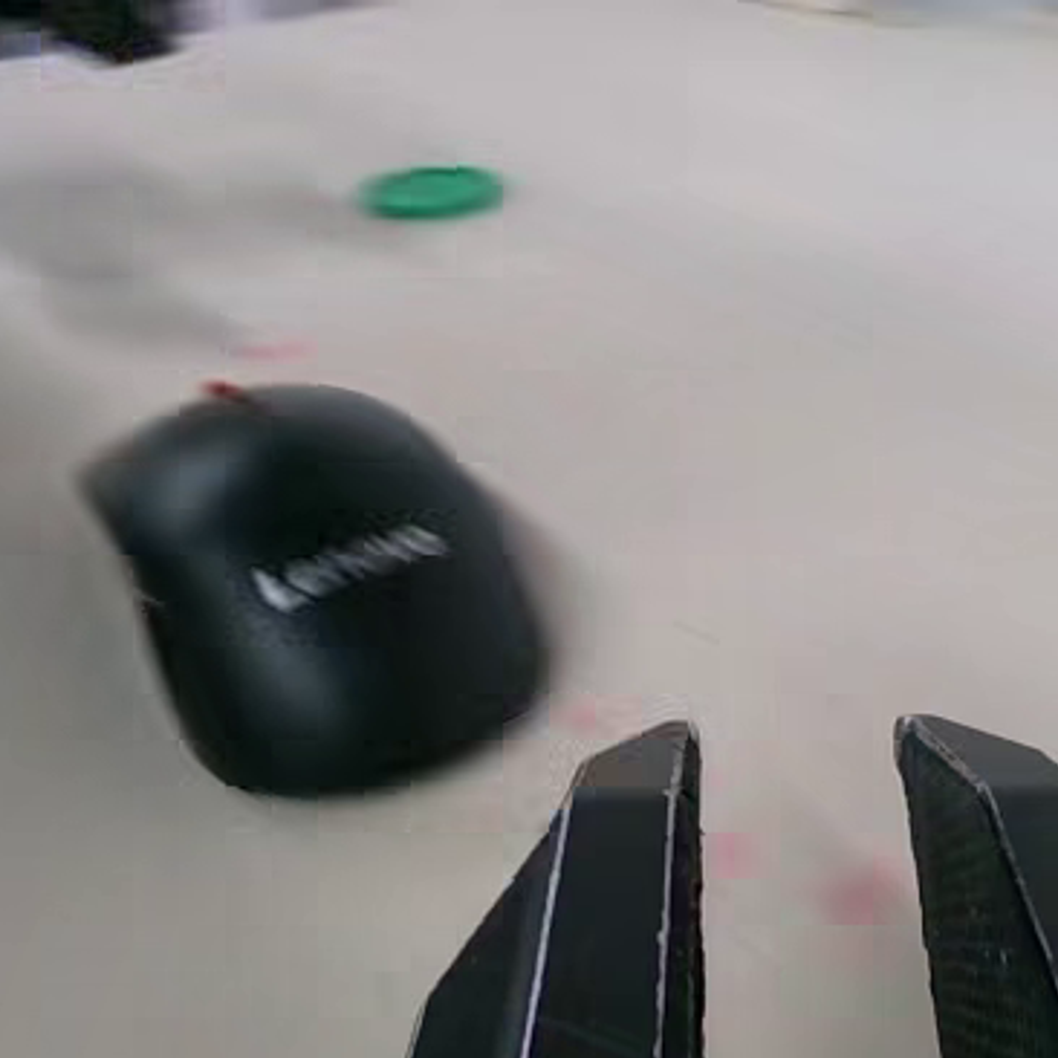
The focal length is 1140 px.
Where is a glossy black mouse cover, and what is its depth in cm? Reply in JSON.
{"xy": [336, 608], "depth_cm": 17.1}
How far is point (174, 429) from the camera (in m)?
0.193
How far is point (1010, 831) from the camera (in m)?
0.072
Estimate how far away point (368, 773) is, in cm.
17.0
